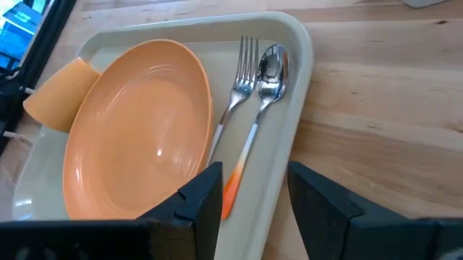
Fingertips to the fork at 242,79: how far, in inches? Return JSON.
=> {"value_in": 6.6}
